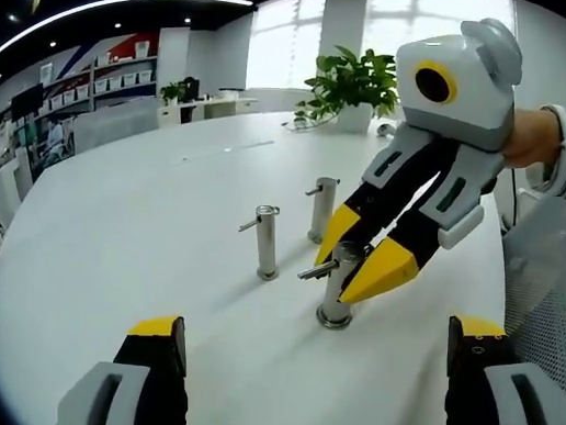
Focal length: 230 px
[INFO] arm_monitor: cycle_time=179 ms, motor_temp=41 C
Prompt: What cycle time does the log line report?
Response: The log line reports a cycle time of 179 ms.

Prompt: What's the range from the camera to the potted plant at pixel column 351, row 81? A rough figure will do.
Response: 74 cm.

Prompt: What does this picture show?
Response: A hand-held gripper with yellow-tipped fingers reaches for a metal post on a white table in an office, with plants and shelves in the background.

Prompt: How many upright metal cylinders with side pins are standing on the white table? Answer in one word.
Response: Three

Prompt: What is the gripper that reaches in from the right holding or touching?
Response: Its yellow-tipped fingers are around a shiny metal cylinder with a pin sticking out of its side.

